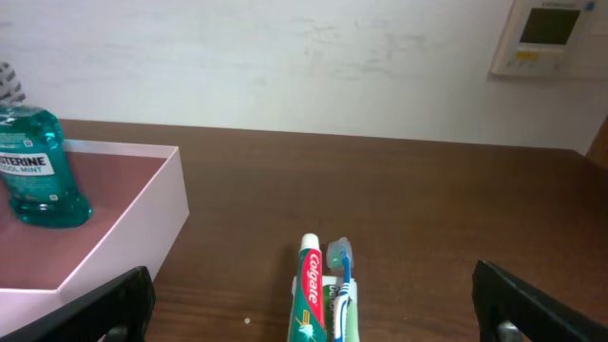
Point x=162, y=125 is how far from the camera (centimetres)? about 62.0 cm
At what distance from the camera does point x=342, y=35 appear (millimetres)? about 530 mm
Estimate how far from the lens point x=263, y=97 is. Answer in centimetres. about 59.3 cm
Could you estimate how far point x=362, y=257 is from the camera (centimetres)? about 33.7 cm
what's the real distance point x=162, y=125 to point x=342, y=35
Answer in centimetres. about 38.9 cm
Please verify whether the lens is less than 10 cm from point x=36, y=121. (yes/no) no
